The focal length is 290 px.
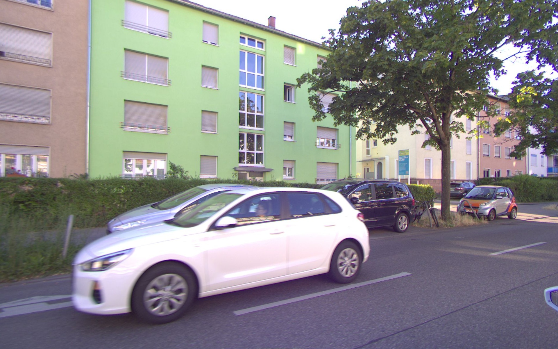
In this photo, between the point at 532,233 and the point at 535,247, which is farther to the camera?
the point at 532,233

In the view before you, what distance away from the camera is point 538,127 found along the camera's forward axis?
20.5 metres

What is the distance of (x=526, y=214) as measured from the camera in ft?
49.0

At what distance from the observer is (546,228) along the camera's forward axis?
32.8 feet

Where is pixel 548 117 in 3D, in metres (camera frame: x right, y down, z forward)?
(17.99, -3.85, 19.28)

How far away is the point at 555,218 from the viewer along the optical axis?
43.7 feet

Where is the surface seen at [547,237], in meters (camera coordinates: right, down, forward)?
(7.66, 1.68, 8.22)

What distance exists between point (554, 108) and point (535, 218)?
10535mm

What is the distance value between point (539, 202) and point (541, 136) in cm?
624

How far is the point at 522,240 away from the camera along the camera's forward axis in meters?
7.82

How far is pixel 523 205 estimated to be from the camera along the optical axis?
20000 millimetres

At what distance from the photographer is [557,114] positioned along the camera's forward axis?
18.9m

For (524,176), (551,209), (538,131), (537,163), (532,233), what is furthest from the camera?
(537,163)

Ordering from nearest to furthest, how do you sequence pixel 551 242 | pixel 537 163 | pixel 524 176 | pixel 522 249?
pixel 522 249
pixel 551 242
pixel 524 176
pixel 537 163

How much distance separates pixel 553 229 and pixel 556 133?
48.3ft

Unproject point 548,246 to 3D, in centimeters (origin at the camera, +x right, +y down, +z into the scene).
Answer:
(653, 163, 699)

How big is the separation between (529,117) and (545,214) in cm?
750

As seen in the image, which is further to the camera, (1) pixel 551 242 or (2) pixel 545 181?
(2) pixel 545 181

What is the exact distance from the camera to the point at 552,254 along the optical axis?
20.1 ft

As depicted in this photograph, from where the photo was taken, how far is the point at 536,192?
26.4m

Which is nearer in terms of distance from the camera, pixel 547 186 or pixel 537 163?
pixel 547 186

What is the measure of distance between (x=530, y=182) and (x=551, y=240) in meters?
23.3

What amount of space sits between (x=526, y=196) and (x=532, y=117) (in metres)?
9.56
